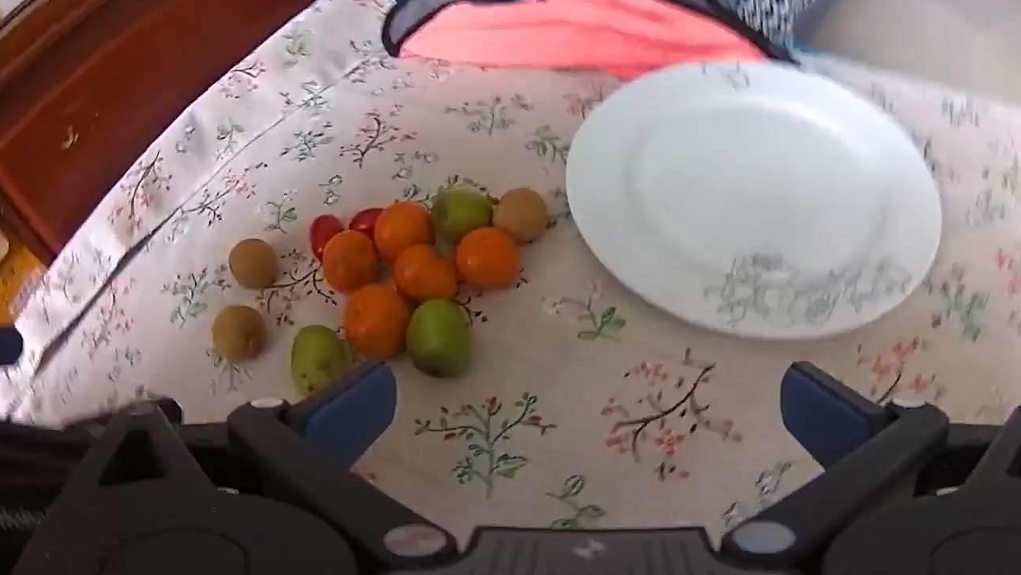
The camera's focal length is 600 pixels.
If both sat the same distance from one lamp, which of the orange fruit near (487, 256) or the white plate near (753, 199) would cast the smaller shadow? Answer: the orange fruit
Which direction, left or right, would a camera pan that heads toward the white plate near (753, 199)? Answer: right
